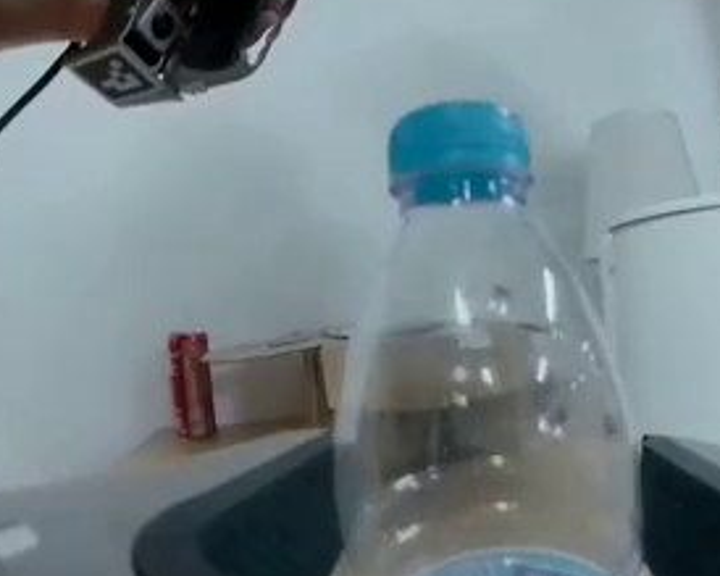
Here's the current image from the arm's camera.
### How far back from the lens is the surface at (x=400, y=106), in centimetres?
65.6 cm

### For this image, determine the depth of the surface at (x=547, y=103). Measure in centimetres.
69.0 cm

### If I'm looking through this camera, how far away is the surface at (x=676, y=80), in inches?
29.1 in

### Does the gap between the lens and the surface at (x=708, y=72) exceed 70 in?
no

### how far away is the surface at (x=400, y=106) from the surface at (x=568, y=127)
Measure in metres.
0.359 m

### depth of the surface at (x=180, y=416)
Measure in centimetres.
54.8 cm

